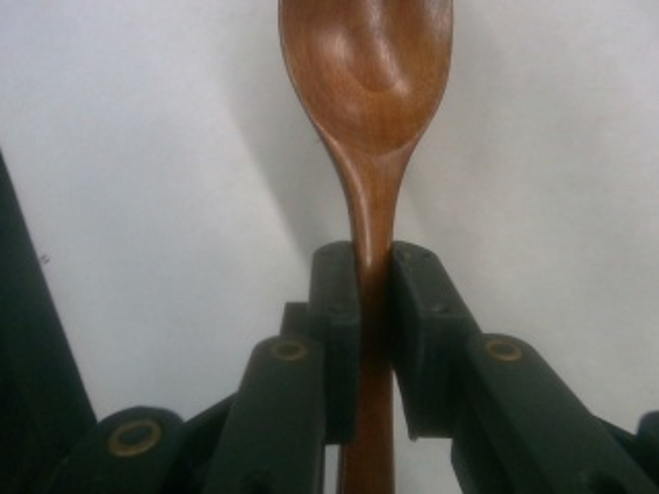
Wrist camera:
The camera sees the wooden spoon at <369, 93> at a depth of 3.4 in.
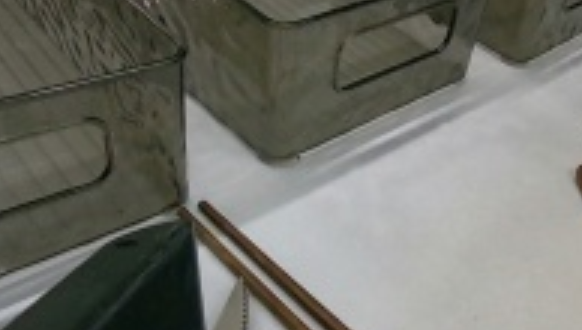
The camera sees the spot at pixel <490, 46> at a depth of 16.4 in.
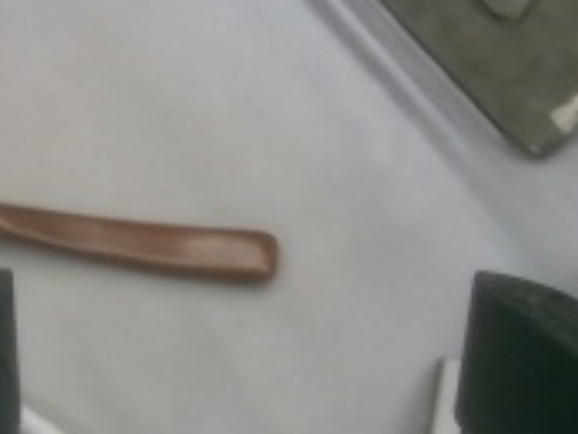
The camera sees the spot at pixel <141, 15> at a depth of 9.8 in.
